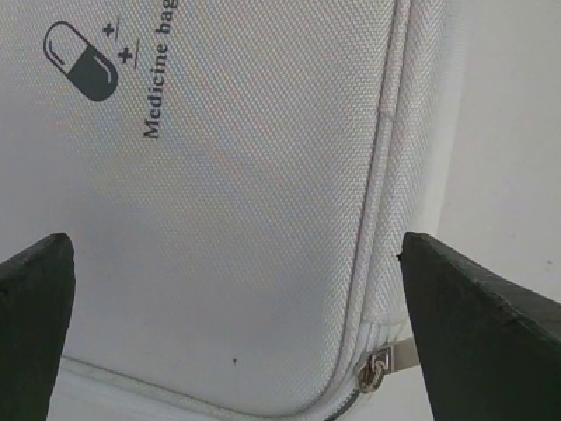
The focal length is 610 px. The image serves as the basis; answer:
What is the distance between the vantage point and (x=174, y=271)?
0.735 ft

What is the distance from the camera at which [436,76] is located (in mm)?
201

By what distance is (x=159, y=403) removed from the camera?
23.3 centimetres

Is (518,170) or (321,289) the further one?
(518,170)

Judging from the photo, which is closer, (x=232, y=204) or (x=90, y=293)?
(x=232, y=204)

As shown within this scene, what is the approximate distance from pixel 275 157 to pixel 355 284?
0.164ft

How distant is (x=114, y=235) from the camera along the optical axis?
0.232m

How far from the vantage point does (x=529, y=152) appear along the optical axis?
0.269m

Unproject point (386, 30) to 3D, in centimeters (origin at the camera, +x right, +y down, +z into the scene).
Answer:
(3.4, -5.8, 19.4)

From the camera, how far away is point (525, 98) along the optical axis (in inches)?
10.55

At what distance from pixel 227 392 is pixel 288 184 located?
79 mm

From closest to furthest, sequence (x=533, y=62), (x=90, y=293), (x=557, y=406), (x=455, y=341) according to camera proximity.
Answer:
(x=557, y=406) → (x=455, y=341) → (x=90, y=293) → (x=533, y=62)

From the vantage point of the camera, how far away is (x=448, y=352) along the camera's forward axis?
4.76 inches

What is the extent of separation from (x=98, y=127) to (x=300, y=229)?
0.292ft

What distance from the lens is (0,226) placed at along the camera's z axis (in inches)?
9.97

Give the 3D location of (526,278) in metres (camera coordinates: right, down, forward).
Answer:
(0.107, 0.029, 0.272)

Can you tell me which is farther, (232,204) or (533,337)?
(232,204)

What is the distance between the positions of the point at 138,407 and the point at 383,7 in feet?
0.570

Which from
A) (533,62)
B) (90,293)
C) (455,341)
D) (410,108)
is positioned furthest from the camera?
(533,62)

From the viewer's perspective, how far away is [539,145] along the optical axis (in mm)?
267

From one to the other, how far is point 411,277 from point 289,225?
0.231 ft

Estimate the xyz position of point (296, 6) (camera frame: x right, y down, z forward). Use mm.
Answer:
(5, -69, 201)
